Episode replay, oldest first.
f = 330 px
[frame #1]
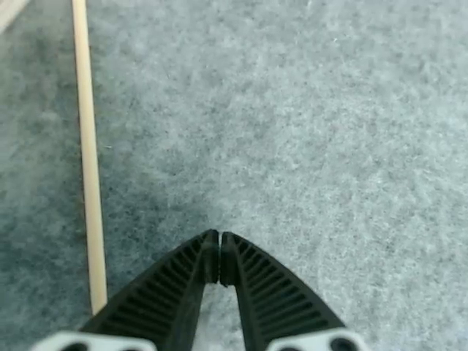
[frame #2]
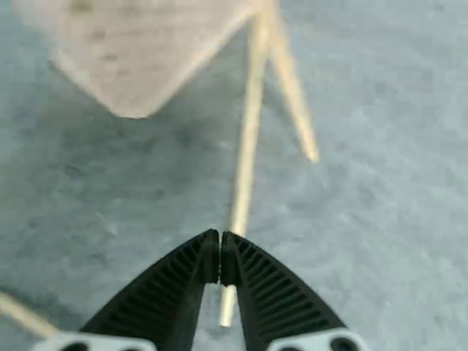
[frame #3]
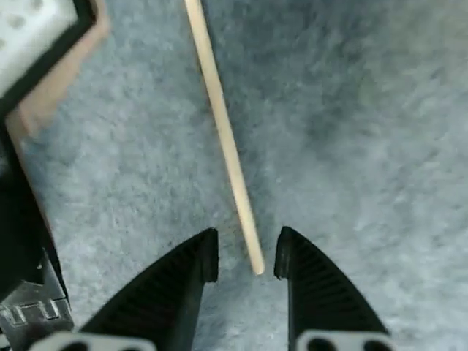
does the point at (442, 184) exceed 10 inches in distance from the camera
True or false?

False.

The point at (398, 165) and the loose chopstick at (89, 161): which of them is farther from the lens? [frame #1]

The point at (398, 165).

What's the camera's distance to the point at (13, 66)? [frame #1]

5.8 inches.

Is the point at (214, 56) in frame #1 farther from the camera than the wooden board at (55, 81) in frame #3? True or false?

True.

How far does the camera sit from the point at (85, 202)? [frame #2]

7.1 inches.

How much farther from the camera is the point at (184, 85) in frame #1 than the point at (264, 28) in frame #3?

0.9 inches.

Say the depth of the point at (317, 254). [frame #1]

5.8 inches.

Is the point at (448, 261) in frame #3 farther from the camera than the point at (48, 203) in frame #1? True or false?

True.

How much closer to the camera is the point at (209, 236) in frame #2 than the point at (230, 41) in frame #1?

1.9 inches.

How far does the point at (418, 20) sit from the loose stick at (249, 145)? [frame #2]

5.9 inches.

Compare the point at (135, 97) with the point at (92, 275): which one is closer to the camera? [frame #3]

The point at (135, 97).

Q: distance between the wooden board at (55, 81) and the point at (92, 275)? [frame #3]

3.7 inches.

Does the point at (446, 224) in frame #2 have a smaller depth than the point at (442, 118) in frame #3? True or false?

False.

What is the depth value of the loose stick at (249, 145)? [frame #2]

7.8 inches.

